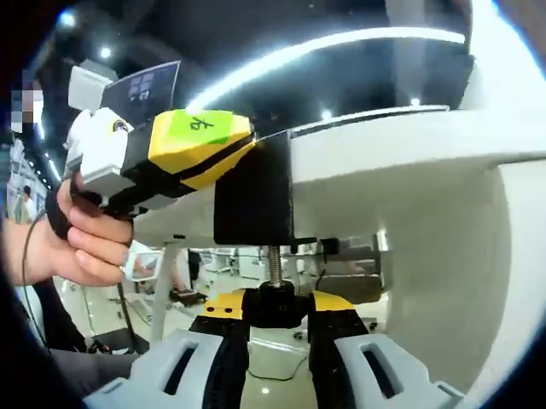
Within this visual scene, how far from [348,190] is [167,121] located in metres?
0.09

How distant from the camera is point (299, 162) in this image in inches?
3.12

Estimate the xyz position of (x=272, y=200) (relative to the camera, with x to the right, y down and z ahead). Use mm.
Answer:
(-4, -2, 81)

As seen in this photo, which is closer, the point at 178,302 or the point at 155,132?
the point at 155,132

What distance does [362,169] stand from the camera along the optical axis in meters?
0.07

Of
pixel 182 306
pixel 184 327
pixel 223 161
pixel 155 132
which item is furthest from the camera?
pixel 182 306

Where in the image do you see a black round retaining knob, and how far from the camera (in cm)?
(277, 305), 9.4 cm

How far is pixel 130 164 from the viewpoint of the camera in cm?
6.0

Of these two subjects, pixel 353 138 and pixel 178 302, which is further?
pixel 178 302

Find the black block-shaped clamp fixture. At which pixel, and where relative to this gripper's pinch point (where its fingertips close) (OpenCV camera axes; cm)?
[253, 197], offset (-2.5, -5.9, -4.2)

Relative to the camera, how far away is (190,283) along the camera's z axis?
5.655 feet

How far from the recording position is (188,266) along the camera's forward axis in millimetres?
1746

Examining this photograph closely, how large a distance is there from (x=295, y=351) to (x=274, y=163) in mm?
1158

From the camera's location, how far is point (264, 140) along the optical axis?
8.6 cm

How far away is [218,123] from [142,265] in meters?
1.59

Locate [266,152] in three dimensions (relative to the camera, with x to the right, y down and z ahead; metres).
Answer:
(-0.007, -0.026, 0.084)

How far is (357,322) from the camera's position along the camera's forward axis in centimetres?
6.5

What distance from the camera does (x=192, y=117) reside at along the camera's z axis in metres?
0.07
